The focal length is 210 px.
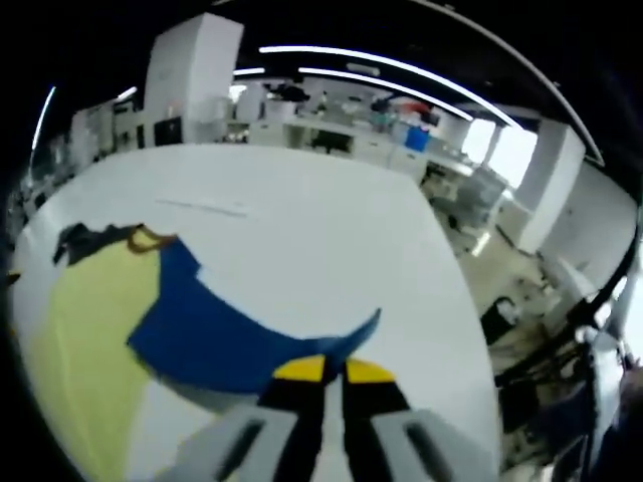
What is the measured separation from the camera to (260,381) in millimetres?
172

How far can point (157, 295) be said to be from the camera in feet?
0.70

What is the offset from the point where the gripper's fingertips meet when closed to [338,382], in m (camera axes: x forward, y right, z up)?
(0.066, -0.003, -0.071)

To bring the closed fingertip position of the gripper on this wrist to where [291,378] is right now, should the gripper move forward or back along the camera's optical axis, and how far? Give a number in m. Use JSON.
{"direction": "back", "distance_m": 0.041}

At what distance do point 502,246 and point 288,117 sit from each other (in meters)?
3.77

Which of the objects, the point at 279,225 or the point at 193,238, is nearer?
the point at 193,238

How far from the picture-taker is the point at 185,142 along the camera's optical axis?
1.90 metres

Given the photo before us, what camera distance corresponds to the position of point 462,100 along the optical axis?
417.8 cm

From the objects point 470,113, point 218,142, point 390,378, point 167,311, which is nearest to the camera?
point 390,378

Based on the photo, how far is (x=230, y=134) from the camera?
2548 millimetres

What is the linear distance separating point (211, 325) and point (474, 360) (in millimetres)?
352

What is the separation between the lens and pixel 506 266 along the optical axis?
2246mm

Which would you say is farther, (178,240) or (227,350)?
(178,240)

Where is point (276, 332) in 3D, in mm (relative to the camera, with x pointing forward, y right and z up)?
(222, -60, -82)

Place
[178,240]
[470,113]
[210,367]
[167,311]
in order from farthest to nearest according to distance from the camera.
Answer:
[470,113] > [178,240] > [167,311] > [210,367]

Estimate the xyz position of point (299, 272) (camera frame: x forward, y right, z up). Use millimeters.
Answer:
(305, -44, -19)

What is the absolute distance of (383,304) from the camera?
0.29 metres

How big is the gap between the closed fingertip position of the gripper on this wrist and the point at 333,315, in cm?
13.2

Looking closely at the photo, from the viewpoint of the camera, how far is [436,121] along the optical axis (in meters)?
3.80

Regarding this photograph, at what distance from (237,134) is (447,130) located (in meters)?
6.00

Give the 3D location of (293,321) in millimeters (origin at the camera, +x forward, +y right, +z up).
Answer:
(242, -43, -74)

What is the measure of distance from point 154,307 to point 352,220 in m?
0.40

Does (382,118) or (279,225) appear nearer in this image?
(279,225)

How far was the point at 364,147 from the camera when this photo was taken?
77.70 inches

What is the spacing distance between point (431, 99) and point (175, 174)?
7.08 meters

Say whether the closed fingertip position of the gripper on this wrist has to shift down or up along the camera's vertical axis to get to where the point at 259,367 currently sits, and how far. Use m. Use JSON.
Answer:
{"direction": "down", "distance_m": 0.049}

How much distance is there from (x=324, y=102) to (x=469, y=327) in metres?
6.54
